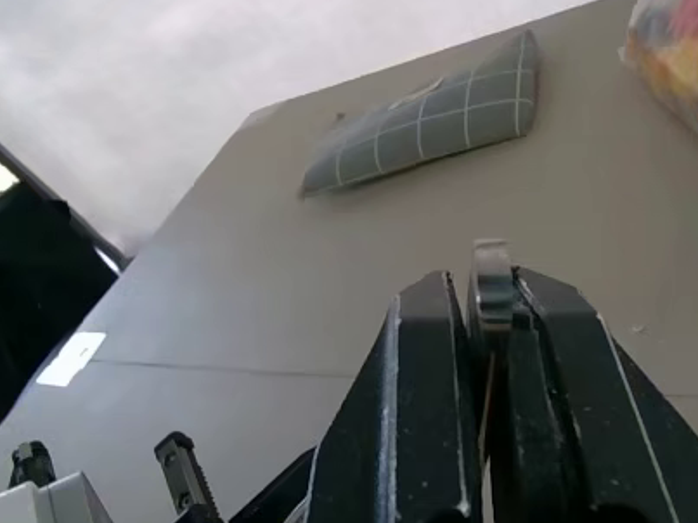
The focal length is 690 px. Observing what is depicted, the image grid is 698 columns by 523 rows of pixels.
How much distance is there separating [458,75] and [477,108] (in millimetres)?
60

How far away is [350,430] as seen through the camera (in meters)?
0.066

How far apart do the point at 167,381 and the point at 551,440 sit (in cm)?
53.6

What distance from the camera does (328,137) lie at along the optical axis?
24.92 inches

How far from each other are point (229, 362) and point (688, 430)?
1.573 feet

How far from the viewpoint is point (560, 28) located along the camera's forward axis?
57.0 centimetres

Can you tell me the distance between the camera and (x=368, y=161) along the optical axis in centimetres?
56.3

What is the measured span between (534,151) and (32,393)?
567mm

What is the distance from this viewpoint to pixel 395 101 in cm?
59.9

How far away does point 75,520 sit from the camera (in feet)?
0.621

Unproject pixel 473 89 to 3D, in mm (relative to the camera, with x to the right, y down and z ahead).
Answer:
(98, -135, 523)

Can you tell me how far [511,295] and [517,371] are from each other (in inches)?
0.40

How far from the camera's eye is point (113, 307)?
764mm

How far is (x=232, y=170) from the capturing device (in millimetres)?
816

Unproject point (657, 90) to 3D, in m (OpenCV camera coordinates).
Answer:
(0.190, -0.105, 0.401)

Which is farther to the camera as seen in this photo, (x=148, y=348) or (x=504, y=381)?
(x=148, y=348)

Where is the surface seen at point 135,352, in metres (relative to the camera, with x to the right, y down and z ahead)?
(-0.193, 0.083, 0.643)

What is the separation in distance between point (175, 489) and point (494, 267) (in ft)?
0.655

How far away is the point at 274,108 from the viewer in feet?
2.825
